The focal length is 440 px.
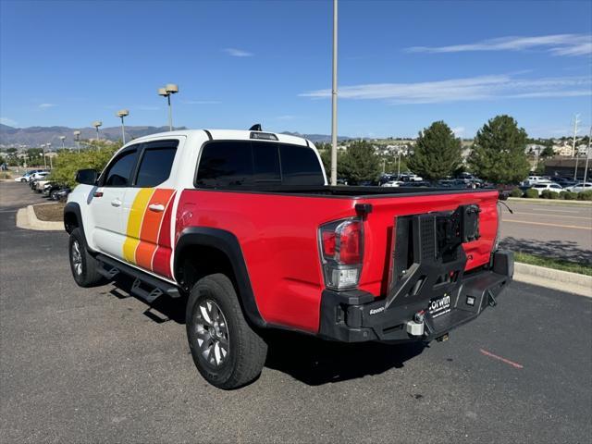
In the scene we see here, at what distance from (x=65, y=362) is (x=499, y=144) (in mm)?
50203

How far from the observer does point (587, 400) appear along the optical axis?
327 cm

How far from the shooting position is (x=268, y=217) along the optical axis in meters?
2.80

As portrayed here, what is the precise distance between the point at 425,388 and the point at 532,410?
0.73 meters

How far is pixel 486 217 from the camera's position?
3537mm

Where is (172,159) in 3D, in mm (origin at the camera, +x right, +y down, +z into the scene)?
(-1124, -568, 4027)

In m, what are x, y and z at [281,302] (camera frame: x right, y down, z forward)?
(-0.09, 0.50, 2.76)

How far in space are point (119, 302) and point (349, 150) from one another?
5042cm

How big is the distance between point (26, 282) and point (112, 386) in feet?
13.2

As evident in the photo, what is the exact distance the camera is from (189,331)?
3658 mm

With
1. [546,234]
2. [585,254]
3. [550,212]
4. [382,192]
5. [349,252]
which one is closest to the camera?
[349,252]

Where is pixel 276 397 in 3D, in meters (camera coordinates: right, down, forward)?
(-0.15, 1.30, 3.28)

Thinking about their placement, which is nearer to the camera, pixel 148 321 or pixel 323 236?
pixel 323 236

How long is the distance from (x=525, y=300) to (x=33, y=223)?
1343cm

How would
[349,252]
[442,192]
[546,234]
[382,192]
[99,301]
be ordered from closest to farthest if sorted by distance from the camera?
[349,252]
[442,192]
[382,192]
[99,301]
[546,234]

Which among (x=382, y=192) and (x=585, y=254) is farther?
(x=585, y=254)

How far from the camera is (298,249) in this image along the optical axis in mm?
2615

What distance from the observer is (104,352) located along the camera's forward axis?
403 cm

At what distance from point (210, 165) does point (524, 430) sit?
3.13 m

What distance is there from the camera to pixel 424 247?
2.71 meters

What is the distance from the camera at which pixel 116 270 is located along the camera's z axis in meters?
5.05

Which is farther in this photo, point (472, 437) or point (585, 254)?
point (585, 254)

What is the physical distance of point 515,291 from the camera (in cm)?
603
